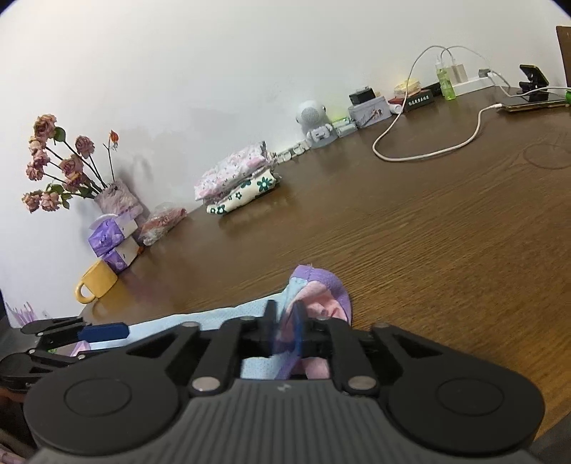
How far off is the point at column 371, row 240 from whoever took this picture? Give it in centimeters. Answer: 25.2 centimeters
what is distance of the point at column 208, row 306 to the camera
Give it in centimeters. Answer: 30.1 centimeters
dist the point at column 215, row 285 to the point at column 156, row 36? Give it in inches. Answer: 31.4 inches
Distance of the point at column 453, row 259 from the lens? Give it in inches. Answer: 7.0 inches
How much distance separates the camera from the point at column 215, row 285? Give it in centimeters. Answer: 33.5 centimeters
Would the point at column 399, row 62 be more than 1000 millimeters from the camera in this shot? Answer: no
